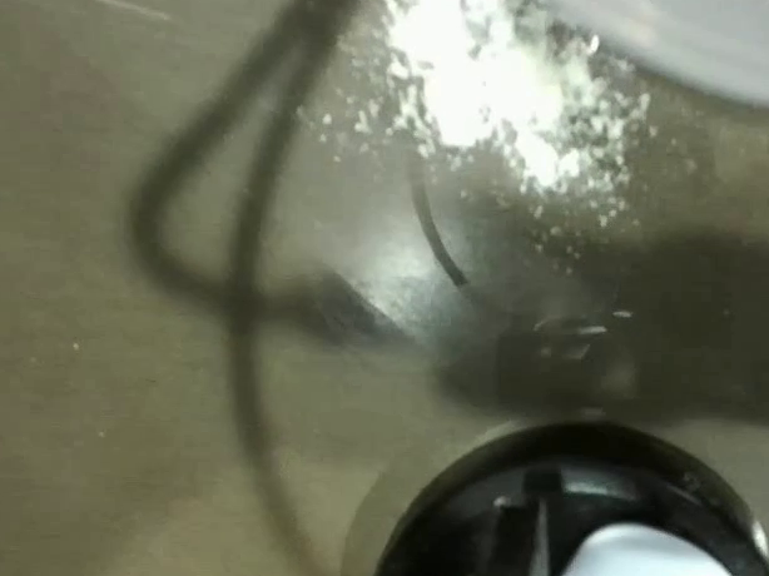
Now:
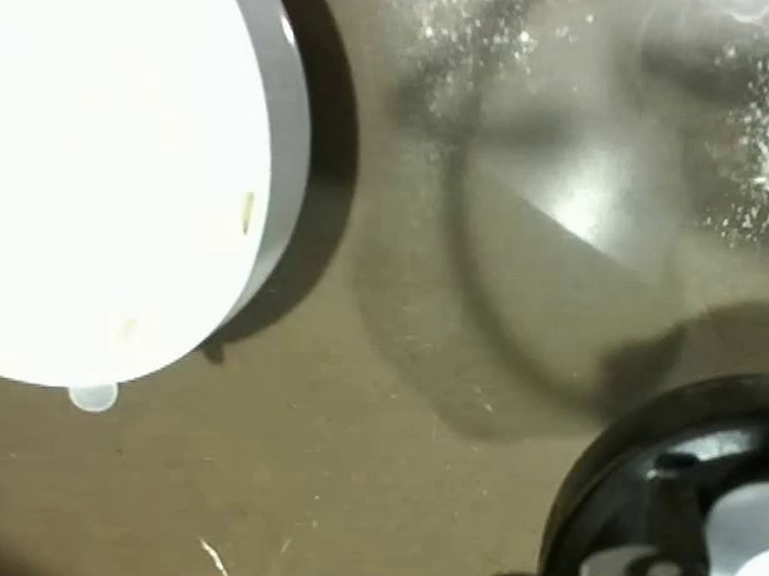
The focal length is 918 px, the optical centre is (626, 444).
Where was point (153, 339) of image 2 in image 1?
out of view
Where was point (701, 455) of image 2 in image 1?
moved
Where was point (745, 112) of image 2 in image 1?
out of view
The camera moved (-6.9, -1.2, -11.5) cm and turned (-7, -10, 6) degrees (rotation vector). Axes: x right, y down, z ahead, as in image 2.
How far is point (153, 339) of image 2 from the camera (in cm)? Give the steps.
In image 1: out of view, so can't triangulate
Depth by eye ≈ 27.8 cm
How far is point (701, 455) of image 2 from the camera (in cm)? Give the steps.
In image 1: it moved, so can't triangulate
Depth by eye ≈ 17.6 cm
